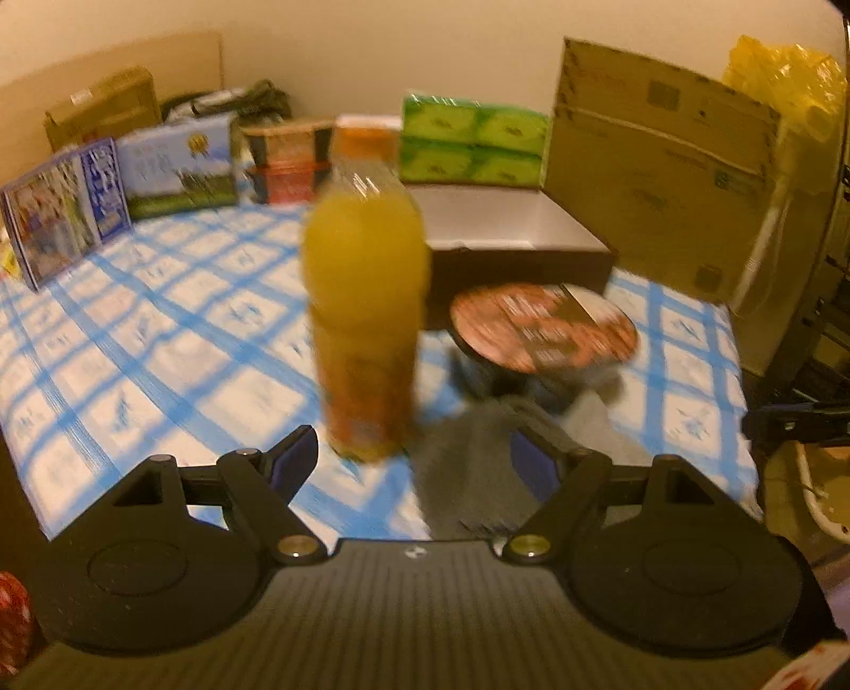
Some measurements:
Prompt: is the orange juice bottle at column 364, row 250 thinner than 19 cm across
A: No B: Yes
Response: B

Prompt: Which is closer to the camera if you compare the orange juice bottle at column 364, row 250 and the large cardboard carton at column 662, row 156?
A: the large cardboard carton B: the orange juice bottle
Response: B

